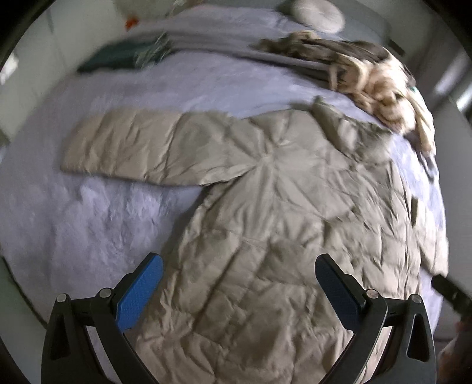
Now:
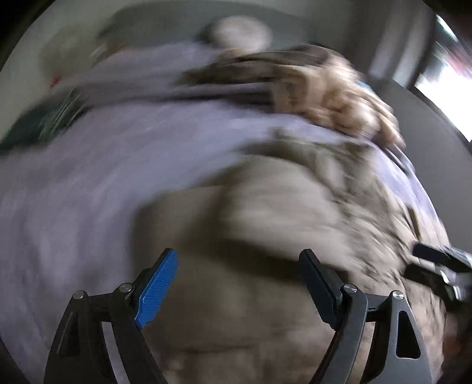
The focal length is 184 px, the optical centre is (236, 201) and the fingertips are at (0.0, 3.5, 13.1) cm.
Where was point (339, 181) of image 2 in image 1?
[354, 146]
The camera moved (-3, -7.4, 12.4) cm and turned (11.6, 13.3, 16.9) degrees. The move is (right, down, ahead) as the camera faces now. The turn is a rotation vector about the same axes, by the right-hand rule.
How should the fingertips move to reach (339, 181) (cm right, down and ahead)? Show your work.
Same point in image 1: (354, 146)
Lens distortion: too large to triangulate
Depth: about 27.9 cm
Right of the camera: about 17.6 cm
Down from the camera: about -3.4 cm
From the fingertips = (right, down, depth) - fingertips = (17.6, -3.4, 27.9) - (0.0, 3.5, 13.1) = (17.6, -6.9, 14.8) cm
Is that point where the fingertips would close? no
